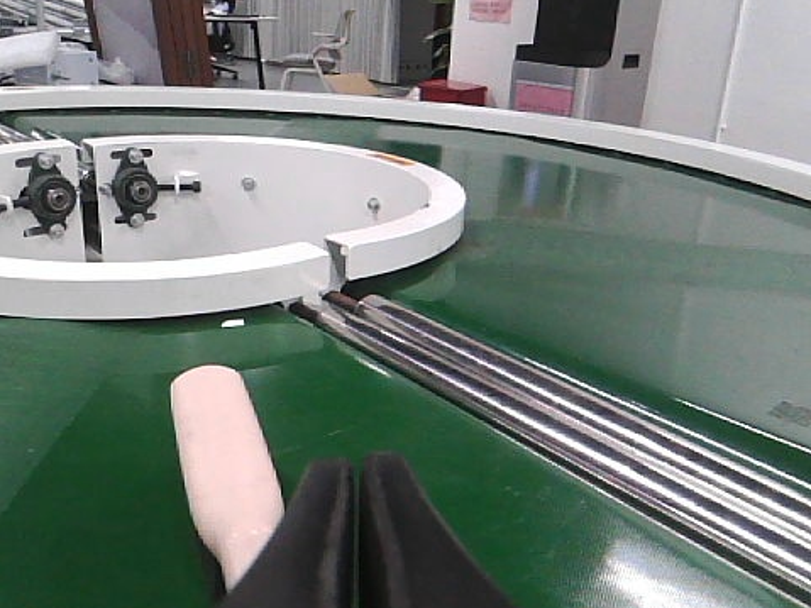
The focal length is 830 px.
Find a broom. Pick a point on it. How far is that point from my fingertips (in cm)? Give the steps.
Where the fingertips would meet: at (354, 517), depth ≈ 12.0 cm
Broom: at (224, 463), depth ≈ 35.6 cm
Ahead = object depth − fingertip depth = 35.6 − 12.0 = 23.6 cm
Right of the fingertips ≈ -5.5 cm
Down from the fingertips ≈ 3.6 cm
Distance = √(ahead² + right² + down²) = √(23.6² + (-5.5)² + 3.6²) = 24.5 cm
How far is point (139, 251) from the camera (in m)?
1.16
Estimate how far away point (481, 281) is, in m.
0.77
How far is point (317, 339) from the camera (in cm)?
62.3
